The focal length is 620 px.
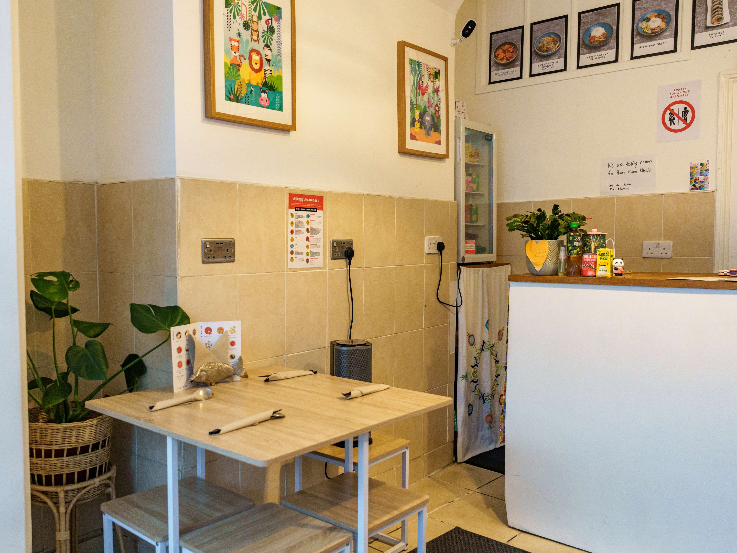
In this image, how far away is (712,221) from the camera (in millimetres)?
3348

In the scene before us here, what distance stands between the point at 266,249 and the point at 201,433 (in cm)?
101

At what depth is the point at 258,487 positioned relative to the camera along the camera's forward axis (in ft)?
7.89

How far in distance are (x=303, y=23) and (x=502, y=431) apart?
265 centimetres

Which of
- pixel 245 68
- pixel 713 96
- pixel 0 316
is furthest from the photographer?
pixel 713 96

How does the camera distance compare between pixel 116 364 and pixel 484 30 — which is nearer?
pixel 116 364

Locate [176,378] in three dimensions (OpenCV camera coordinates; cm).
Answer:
(-62, 33, 196)

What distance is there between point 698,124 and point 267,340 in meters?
2.58

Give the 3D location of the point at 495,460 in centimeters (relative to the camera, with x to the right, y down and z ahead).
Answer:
(74, 108, 364)

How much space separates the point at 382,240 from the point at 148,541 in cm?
165

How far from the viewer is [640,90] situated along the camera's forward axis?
352cm

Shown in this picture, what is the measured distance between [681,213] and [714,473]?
1633 mm

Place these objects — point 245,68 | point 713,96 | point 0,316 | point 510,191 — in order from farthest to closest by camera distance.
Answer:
1. point 510,191
2. point 713,96
3. point 245,68
4. point 0,316

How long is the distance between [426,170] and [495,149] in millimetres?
834

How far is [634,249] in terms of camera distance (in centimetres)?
361

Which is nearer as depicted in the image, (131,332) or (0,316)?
(0,316)

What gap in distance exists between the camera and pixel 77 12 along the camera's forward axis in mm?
2402

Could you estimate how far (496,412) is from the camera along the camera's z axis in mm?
3811

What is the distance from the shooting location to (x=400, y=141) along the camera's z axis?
3088 mm

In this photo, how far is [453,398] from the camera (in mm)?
3724

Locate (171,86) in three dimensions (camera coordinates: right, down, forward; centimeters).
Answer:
(-69, -66, 212)

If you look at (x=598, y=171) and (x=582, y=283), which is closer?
(x=582, y=283)

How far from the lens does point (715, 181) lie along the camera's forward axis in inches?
131
